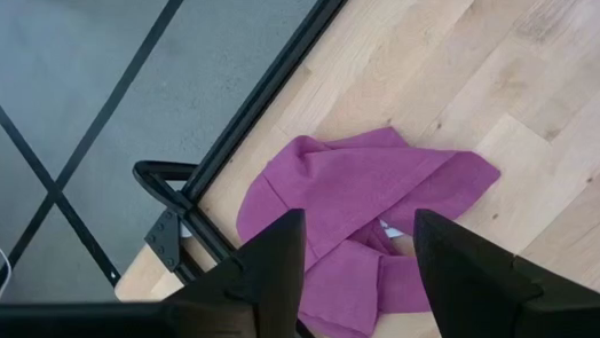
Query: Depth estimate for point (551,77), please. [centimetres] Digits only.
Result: 32.0
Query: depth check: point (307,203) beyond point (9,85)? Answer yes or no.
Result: No.
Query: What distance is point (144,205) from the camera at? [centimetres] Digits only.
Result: 165.3
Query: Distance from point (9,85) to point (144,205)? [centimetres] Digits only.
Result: 118.4
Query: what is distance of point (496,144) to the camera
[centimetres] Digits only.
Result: 33.9
